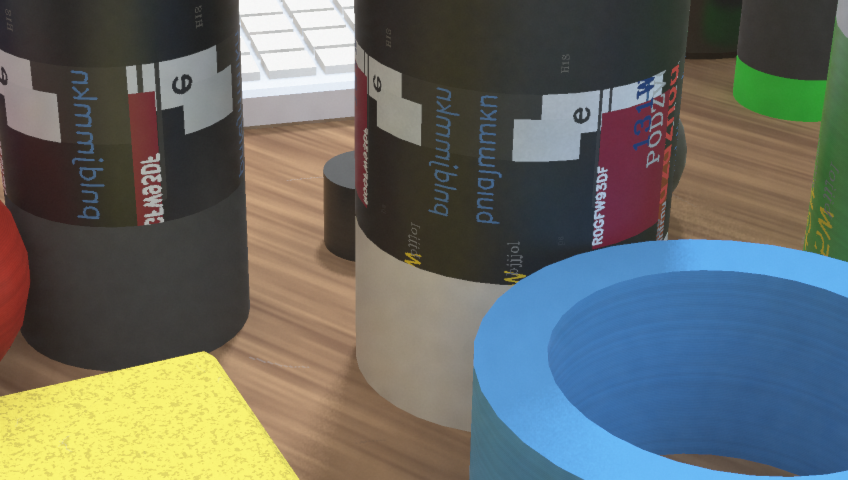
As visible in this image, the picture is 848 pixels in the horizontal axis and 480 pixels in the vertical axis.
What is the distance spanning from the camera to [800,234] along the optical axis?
47.2cm

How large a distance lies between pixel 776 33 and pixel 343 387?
224mm

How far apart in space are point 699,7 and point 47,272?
0.29m

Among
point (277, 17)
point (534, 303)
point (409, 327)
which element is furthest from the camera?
point (277, 17)

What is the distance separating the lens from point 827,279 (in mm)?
346

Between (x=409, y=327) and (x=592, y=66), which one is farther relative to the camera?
(x=409, y=327)

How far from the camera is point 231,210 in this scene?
39.9 cm

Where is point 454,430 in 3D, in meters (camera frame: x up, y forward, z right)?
(-0.045, 0.378, 0.007)

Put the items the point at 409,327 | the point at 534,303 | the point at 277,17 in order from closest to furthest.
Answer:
the point at 534,303 < the point at 409,327 < the point at 277,17

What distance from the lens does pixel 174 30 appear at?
0.36 meters

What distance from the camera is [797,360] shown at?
353 millimetres

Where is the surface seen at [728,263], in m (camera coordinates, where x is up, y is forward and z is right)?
(-0.005, 0.352, 0.066)

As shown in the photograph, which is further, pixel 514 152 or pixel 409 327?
pixel 409 327

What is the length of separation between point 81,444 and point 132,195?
0.07 m

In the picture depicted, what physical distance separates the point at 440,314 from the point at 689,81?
241mm

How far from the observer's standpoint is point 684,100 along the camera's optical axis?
562mm

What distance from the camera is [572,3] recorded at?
329 millimetres

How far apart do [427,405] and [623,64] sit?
0.10 meters

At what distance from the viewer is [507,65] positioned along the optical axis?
335 millimetres

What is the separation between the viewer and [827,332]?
346 mm

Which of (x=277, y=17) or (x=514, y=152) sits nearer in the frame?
(x=514, y=152)

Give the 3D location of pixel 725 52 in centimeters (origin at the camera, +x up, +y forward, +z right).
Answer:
(6.9, 59.3, 11.1)
